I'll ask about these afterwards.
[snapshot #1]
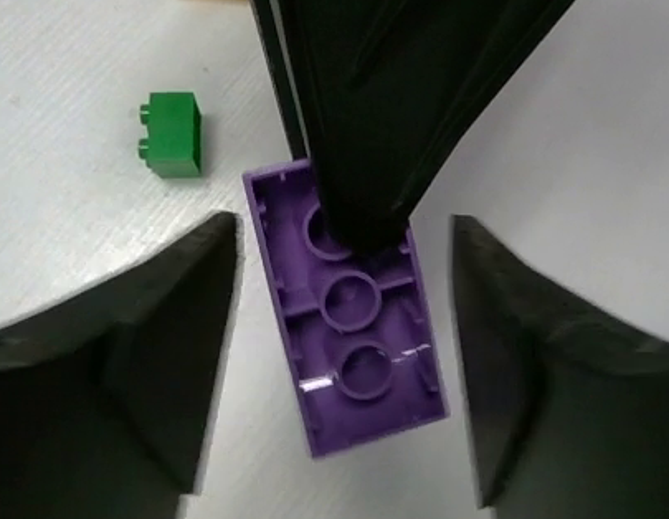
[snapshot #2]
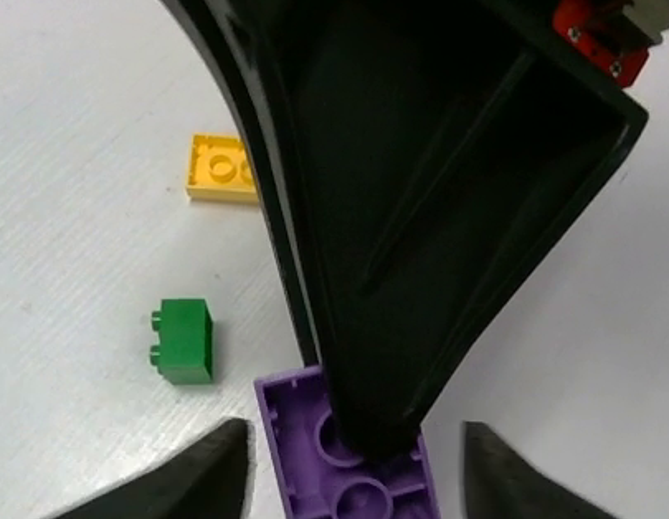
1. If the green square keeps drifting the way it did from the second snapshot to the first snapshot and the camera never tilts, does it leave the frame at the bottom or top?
top
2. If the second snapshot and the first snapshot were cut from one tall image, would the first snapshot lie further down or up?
down
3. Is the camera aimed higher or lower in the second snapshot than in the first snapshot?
higher
